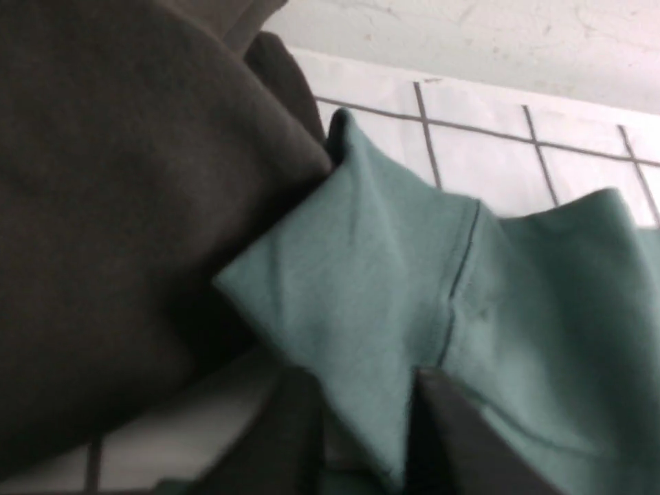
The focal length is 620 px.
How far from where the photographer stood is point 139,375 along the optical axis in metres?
0.121

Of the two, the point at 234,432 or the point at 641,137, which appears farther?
the point at 641,137

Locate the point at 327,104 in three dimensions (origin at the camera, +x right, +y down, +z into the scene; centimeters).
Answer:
(-0.1, -4.8, 20.7)

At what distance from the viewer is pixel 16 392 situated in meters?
0.108

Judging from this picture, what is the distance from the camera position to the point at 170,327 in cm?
12.1

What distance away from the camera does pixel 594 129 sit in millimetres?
253

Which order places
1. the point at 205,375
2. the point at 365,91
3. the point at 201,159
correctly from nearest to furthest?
the point at 201,159 < the point at 205,375 < the point at 365,91

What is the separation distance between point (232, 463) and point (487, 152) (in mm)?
168

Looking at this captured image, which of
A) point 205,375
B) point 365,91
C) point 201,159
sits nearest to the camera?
point 201,159

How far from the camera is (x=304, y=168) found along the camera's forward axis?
0.410 ft

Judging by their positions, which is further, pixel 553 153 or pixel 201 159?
pixel 553 153

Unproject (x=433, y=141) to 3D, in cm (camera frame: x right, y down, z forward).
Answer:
(3.6, -3.6, 21.4)

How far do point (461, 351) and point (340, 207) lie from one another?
52 mm

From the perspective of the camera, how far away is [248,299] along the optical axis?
0.387 ft

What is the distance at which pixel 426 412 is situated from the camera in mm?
96

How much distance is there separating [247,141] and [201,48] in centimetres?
1.8

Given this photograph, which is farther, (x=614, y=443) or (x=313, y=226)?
(x=614, y=443)

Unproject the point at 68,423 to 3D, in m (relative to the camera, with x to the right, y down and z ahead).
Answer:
(-0.049, 0.033, 0.118)

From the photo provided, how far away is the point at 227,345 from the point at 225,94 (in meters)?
0.055

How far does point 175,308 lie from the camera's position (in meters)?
0.120

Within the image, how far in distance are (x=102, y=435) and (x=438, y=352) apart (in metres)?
0.078

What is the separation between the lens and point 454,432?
8.8 centimetres
